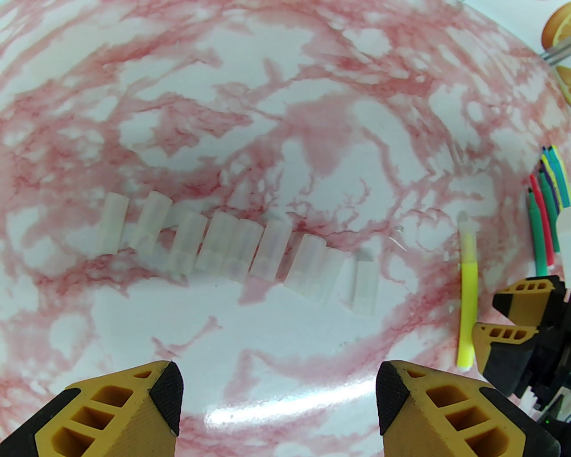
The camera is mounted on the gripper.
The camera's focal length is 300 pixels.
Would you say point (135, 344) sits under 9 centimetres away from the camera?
no
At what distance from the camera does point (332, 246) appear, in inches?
About 7.8 inches from the camera.
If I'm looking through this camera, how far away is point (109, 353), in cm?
Roughly 15.9 centimetres from the viewpoint.
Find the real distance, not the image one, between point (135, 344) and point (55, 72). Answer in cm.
Around 22.1 centimetres, point to point.
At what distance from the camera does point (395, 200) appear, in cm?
The depth is 21.1 centimetres.
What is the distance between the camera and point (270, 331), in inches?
Looks like 7.2 inches.
